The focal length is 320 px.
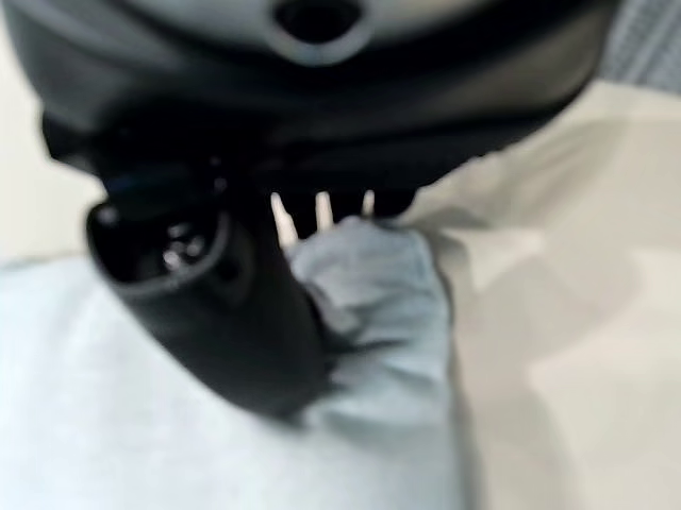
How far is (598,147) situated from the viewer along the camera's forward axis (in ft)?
0.51

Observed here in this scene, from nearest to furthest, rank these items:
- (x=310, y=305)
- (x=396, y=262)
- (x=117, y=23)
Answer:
(x=117, y=23) → (x=310, y=305) → (x=396, y=262)

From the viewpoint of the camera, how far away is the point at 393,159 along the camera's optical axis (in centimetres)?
6.3

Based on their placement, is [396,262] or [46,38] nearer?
[46,38]

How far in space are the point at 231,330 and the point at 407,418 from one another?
0.08 m

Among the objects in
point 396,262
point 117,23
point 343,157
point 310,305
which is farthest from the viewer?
point 396,262

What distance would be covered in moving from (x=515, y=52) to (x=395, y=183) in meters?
0.03

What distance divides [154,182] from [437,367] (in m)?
0.11

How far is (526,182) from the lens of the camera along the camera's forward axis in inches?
6.81

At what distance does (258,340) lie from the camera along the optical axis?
0.234 ft

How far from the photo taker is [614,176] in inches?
6.03

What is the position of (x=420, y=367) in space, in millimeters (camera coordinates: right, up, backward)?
(32, -40, -126)

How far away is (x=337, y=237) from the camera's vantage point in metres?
0.16

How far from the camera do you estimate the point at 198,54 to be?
3.9 centimetres

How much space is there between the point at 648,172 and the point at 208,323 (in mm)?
195

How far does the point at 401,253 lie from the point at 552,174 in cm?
9.1

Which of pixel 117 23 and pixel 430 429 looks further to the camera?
pixel 430 429

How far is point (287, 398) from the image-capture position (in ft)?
0.31

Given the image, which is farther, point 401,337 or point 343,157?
point 401,337

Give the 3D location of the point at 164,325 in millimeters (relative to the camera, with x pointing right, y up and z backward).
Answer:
(-32, -11, -59)

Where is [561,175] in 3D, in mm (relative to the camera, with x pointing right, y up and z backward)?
(114, 46, -165)

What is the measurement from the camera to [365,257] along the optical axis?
159 millimetres
